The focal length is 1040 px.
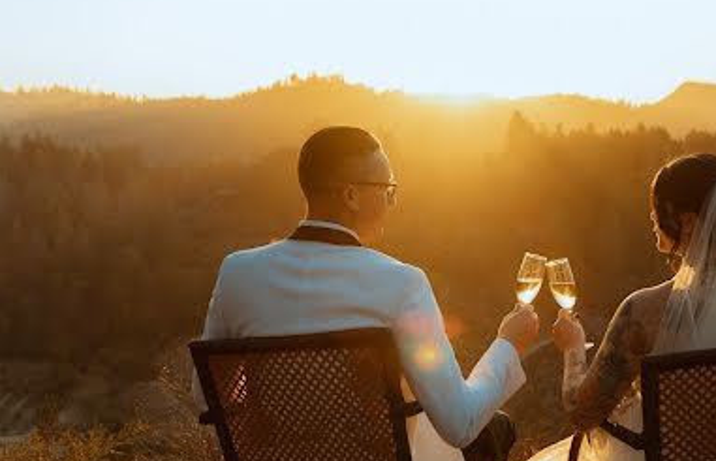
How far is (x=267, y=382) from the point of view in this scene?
3.25 m

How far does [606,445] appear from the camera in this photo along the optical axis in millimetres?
3597

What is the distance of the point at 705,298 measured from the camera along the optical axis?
326 cm

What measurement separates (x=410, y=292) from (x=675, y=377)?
0.85 m

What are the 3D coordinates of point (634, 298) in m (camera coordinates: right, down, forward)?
(0.91, 0.22, 3.32)

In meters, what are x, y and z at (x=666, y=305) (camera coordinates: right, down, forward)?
(1.02, 0.25, 3.35)

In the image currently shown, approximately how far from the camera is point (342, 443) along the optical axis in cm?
325

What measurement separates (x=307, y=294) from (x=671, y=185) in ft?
4.14

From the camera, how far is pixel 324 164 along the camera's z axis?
3.40 metres

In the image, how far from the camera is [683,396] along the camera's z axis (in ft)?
9.57

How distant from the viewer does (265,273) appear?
341 centimetres

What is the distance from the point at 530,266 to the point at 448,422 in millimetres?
713

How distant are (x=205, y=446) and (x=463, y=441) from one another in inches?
284

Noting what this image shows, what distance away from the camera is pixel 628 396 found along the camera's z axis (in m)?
3.57

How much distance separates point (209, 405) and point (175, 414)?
952 cm

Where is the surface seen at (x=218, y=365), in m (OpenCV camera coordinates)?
(-0.42, 0.42, 3.28)

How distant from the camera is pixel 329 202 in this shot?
341cm

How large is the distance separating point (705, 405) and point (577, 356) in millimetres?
707
